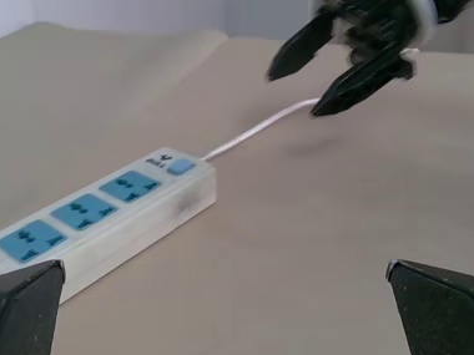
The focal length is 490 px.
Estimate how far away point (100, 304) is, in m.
0.32
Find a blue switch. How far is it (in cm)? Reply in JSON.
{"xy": [182, 165], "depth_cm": 37.6}
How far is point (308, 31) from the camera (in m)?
0.42
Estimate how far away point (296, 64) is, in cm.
43.7
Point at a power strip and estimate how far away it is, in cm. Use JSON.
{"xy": [105, 223], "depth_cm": 32.7}
